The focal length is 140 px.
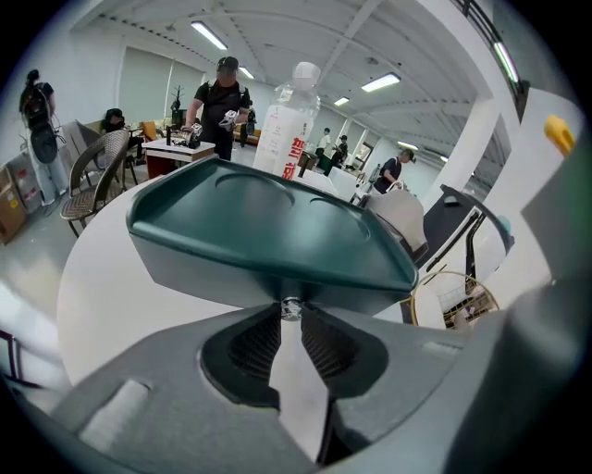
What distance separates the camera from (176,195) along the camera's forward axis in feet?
0.344

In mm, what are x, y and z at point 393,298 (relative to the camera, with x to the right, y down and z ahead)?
(110, 71, 125)

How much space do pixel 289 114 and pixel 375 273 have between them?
0.658ft

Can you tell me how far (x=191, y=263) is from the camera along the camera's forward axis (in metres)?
0.095

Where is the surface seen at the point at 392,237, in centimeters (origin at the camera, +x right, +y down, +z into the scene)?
(12.5, 0.5, 15.4)

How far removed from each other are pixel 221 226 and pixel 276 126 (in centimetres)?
13.8

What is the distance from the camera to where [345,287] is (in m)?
0.109

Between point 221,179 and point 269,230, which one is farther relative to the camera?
point 221,179

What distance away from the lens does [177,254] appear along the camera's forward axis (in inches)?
3.49

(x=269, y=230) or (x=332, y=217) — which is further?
(x=332, y=217)

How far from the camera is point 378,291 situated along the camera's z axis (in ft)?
0.380

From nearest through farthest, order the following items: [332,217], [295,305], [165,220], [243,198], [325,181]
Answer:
[165,220], [295,305], [243,198], [332,217], [325,181]

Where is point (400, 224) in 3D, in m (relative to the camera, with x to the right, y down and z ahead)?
(0.771, -0.067, 0.849)

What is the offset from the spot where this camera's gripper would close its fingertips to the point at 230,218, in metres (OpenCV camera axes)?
(-0.061, -0.067, 0.003)

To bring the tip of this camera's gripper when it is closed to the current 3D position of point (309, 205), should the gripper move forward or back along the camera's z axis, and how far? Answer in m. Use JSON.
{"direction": "forward", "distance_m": 0.046}

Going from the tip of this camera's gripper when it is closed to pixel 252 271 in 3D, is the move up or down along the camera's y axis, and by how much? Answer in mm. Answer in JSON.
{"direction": "up", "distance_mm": 28}

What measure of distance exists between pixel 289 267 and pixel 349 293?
0.203 feet

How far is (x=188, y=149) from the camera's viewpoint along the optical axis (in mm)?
873

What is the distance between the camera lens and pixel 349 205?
7.86 inches

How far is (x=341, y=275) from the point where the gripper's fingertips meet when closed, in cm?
3.8

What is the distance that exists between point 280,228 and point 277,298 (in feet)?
0.203

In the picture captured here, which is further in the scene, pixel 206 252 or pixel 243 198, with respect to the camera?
pixel 243 198

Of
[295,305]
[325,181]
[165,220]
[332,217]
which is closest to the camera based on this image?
[165,220]

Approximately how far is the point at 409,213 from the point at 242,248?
3.657ft

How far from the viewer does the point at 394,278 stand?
0.418 ft

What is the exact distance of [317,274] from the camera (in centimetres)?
10.6
